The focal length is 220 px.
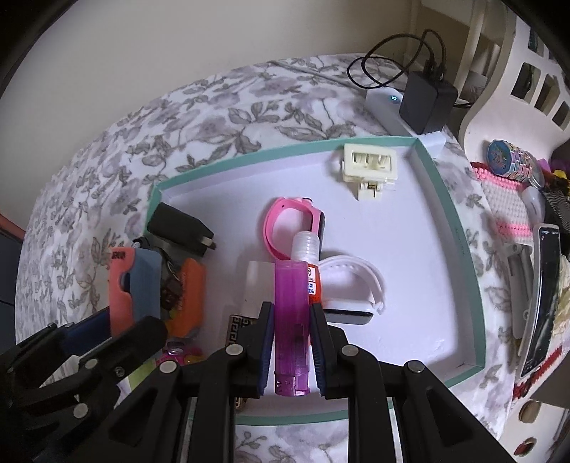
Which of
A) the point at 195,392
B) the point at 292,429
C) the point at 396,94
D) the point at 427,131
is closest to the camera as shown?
the point at 195,392

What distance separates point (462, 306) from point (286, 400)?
173mm

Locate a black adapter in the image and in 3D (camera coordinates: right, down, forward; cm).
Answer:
(425,97), at (12.9, -14.5, 13.8)

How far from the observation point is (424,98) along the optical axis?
0.140 m

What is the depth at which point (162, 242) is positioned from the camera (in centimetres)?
20.4

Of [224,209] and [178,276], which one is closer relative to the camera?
[178,276]

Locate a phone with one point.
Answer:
(543,291)

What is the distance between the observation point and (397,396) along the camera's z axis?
62 mm

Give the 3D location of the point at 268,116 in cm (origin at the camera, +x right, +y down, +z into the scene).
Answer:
(-2.7, -17.6, 24.9)

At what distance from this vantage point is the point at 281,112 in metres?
0.249

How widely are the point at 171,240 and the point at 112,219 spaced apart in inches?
7.00

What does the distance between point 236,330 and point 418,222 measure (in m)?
0.187

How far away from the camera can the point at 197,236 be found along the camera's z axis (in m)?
0.175

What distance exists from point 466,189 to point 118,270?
1.079 ft

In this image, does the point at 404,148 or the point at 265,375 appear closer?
the point at 265,375

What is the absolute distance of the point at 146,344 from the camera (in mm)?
85

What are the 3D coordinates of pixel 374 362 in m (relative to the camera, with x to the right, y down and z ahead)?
(0.032, 0.042, 0.070)

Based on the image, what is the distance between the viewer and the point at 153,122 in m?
0.303

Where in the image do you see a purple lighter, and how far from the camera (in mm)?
(290,320), 117 mm

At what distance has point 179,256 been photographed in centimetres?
20.1
